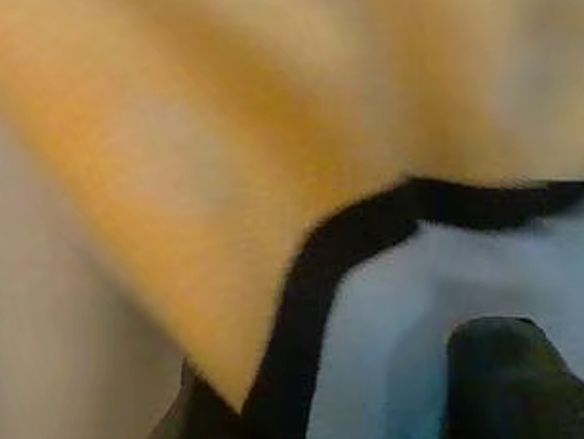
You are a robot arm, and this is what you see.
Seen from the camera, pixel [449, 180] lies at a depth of 4 inches.
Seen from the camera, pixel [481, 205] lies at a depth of 3 inches.
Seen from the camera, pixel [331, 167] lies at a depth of 3 inches.
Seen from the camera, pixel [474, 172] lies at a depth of 4 inches.
